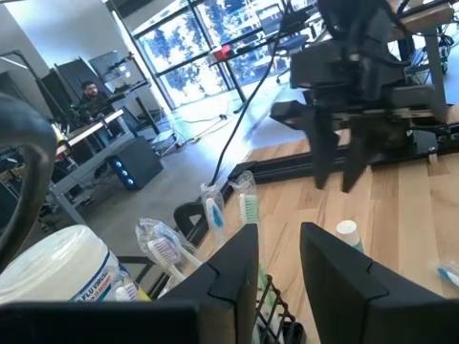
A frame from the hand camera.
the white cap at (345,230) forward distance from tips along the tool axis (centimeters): 19.9
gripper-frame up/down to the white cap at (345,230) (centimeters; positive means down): 11.6
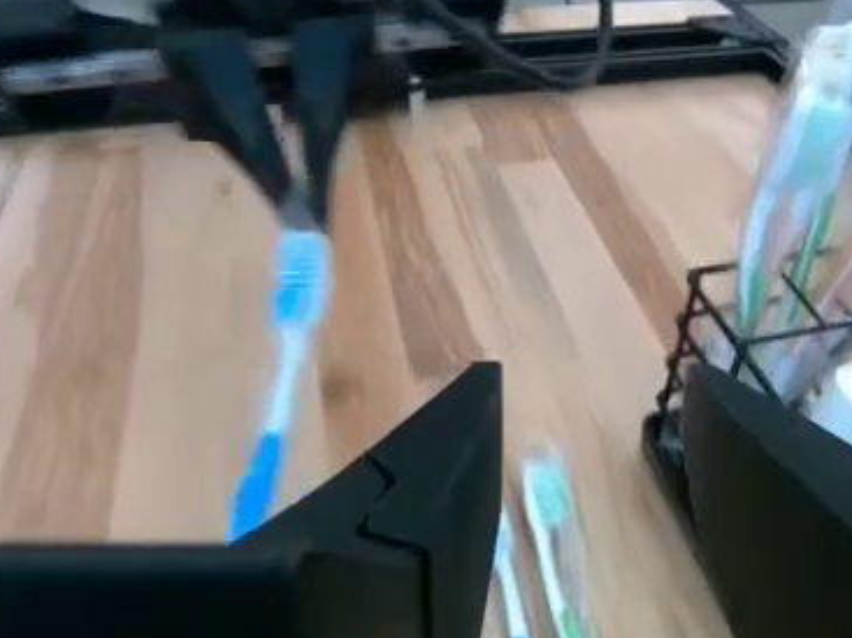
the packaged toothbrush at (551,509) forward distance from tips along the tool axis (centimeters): 16.1
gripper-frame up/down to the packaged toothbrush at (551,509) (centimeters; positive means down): 14.9
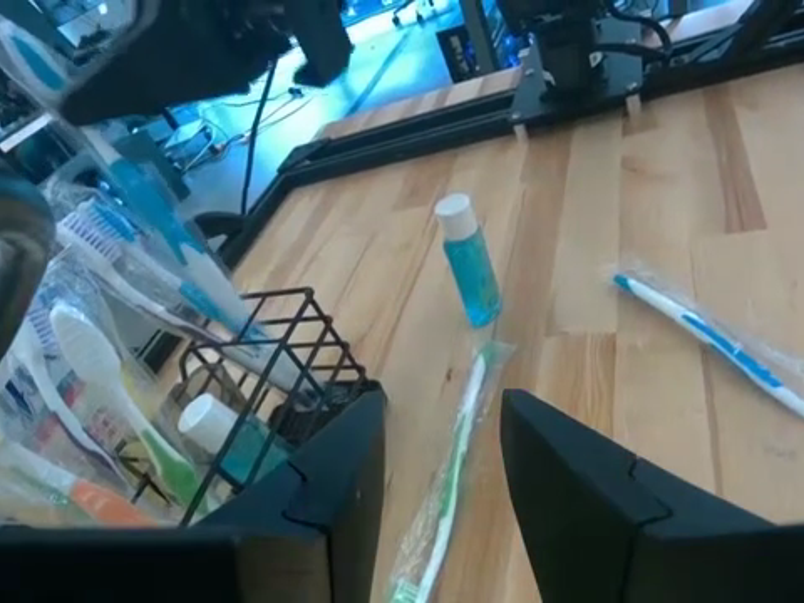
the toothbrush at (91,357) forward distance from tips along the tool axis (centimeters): 6.8
